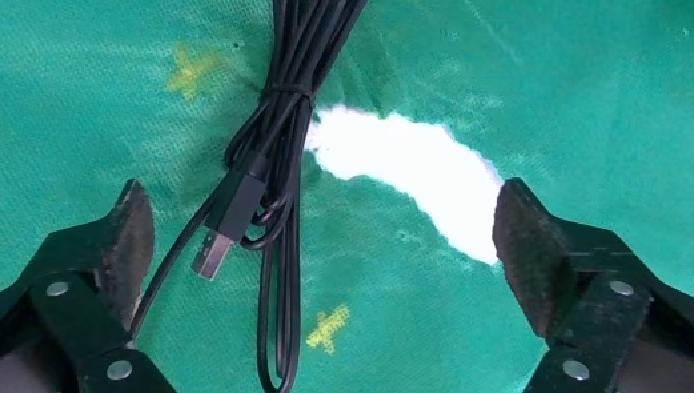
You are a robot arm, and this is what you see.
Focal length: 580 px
Say whether the surface at column 232, row 359 sits closer to the lens than the surface at column 23, row 29 does. Format: JSON Answer: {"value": false}
Which sits further from the lens, the surface at column 236, row 369 or the surface at column 44, row 135? Format: JSON Answer: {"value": "surface at column 236, row 369"}
Is it the surface at column 430, row 65 or the surface at column 157, row 149 that's closer to the camera? Format: JSON Answer: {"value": "surface at column 157, row 149"}
